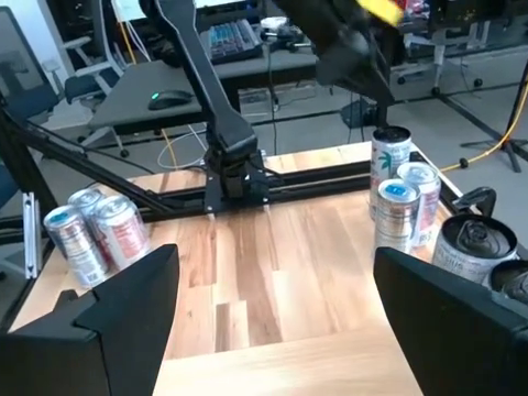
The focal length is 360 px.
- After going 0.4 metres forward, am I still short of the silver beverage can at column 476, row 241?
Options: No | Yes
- No
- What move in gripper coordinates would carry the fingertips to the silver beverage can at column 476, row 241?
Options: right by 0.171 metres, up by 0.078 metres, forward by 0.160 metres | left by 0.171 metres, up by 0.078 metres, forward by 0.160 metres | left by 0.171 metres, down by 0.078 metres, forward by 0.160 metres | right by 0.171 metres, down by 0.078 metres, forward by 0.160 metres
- right by 0.171 metres, down by 0.078 metres, forward by 0.160 metres
